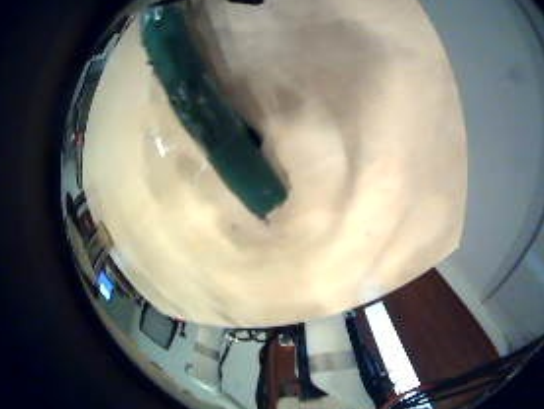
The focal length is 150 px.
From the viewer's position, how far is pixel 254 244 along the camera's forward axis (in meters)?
0.174

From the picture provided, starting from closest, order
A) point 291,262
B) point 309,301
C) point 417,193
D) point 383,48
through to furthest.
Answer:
1. point 383,48
2. point 417,193
3. point 291,262
4. point 309,301

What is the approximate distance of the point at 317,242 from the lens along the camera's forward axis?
158 mm

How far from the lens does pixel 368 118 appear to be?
0.290ft

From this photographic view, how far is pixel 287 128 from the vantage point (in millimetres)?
109

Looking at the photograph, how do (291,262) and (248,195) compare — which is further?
(291,262)

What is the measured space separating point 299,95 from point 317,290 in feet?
0.802

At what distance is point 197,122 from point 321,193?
113 millimetres

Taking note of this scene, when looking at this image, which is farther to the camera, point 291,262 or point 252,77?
point 291,262

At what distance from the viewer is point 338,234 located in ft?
0.486

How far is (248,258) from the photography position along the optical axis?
0.188m

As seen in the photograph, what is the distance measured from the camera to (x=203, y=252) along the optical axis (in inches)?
7.96

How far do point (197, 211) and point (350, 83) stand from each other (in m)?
0.196

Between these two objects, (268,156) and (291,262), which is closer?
(268,156)

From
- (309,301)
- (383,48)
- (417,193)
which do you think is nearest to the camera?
(383,48)

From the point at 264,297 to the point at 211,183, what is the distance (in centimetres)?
19.5

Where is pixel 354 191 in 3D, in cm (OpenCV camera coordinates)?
(7.5, -1.0, 12.2)

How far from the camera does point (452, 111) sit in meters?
0.052

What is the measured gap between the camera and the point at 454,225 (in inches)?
4.45

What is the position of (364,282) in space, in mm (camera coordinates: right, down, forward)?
(128, 127, 186)

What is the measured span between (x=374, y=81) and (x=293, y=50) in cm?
7.3

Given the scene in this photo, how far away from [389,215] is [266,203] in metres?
0.130

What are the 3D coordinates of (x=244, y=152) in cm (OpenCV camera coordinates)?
(-2.0, -3.5, 10.2)
